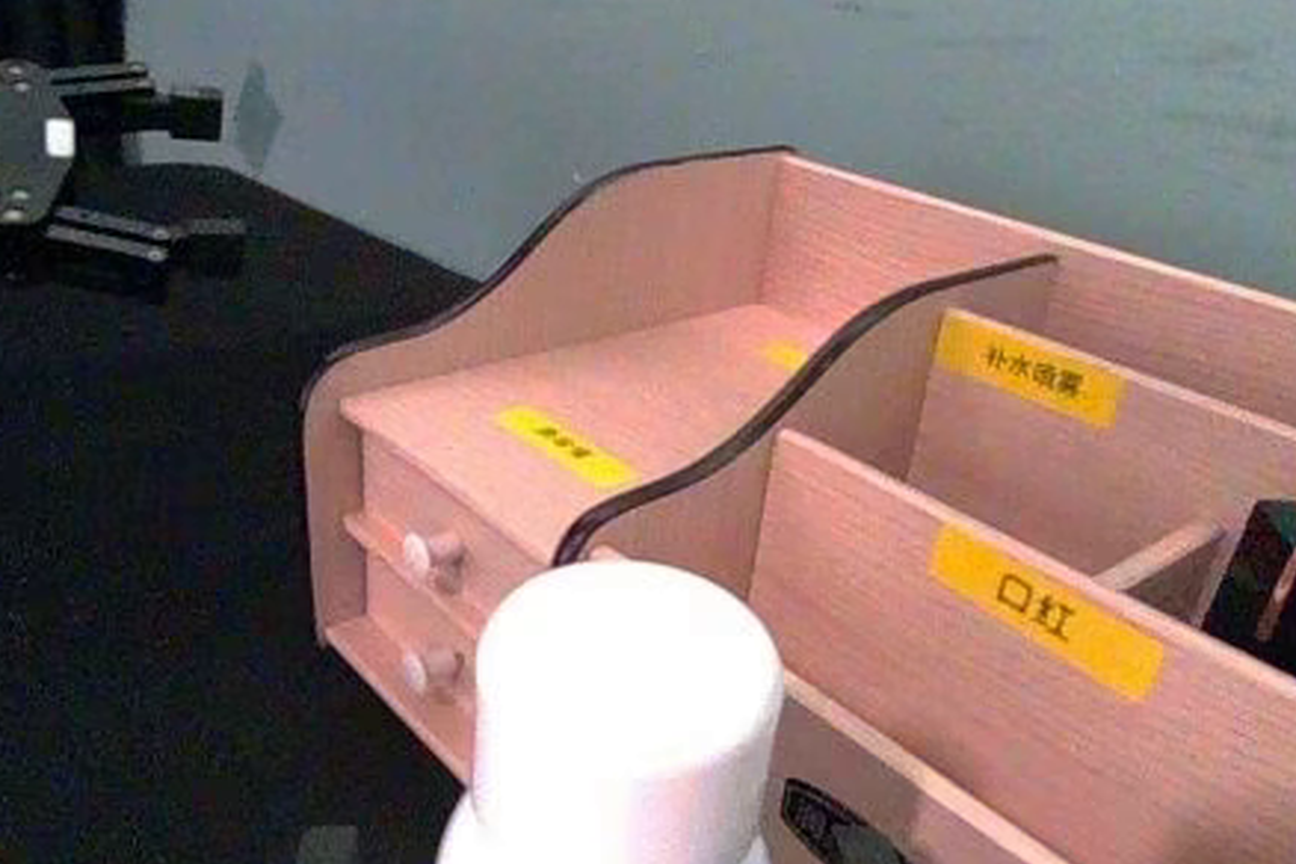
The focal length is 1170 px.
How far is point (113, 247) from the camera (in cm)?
35.2
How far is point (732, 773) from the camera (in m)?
0.125
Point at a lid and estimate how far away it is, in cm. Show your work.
Position in the image: (628, 684)
Edge pixels: (477, 725), (769, 739)
Span in pixels = √((769 - 477)² + (739 - 725)²) = 292 px
Real span ≈ 3.2 cm
Distance = focal length · real span / span in pixels = 1170 · 3.2 / 292 = 12.8 cm
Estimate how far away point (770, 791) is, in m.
0.226
